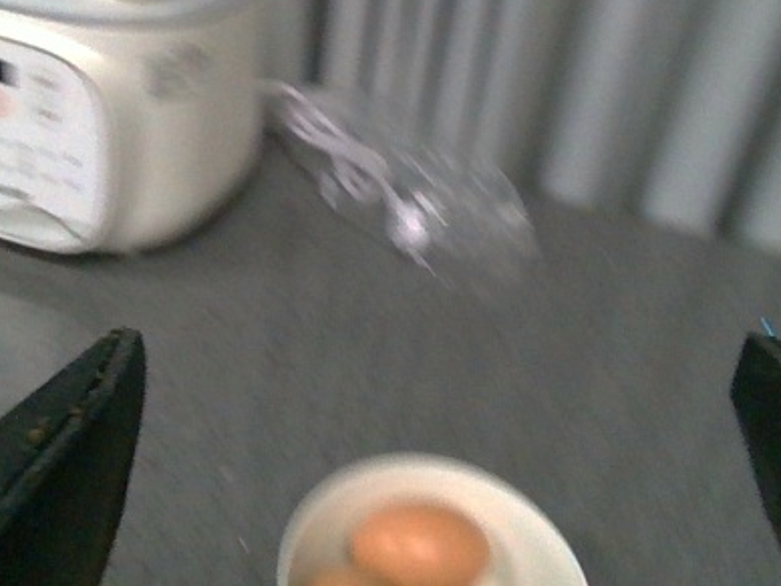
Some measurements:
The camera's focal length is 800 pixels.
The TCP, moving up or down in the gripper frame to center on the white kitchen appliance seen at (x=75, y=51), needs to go 0.092 m down.
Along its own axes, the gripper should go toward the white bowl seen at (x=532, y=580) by 0.062 m to the right and 0.240 m down.
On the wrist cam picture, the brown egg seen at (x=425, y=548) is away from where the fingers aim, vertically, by 0.218 m down.
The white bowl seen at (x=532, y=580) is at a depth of 0.330 m.
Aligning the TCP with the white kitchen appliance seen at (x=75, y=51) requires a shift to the left.
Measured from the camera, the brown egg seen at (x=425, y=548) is 0.318 m away.
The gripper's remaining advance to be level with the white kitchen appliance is 0.342 m.
